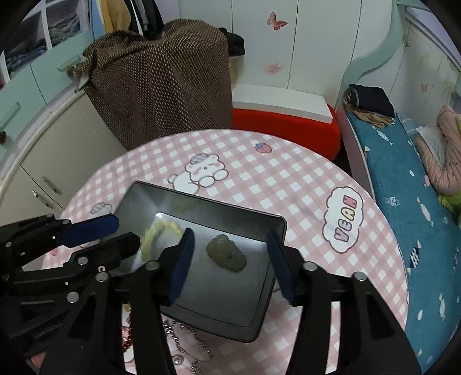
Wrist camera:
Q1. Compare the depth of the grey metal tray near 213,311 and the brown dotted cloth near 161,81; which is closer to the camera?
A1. the grey metal tray

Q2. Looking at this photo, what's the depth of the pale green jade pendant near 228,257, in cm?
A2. around 16.9 cm

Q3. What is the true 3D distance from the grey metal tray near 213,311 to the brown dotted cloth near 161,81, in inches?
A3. around 22.8 in

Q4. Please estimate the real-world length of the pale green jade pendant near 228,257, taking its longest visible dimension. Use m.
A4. around 0.045 m

